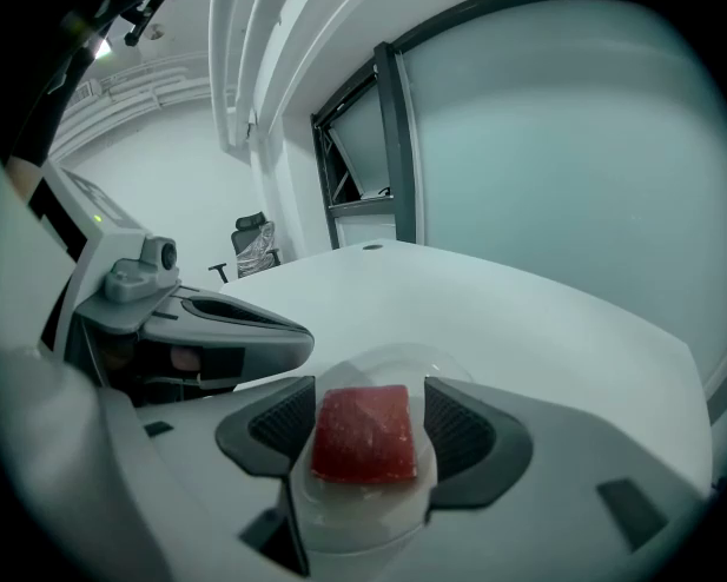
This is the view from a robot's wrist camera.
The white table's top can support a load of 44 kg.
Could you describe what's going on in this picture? A wide, distorted camera view looks over a gripper with dark, textured pads, and a red block-like piece sits between them. Beyond it is a white table in a pale room with frosted glass panels and pipes overhead. Another grey gripper-like device is on the left.
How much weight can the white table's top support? The white table's top can support 44 kg.
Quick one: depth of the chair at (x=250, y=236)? 1.743 m.
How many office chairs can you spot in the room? Just one
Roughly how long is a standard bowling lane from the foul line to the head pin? About 60 feet (18 metres)
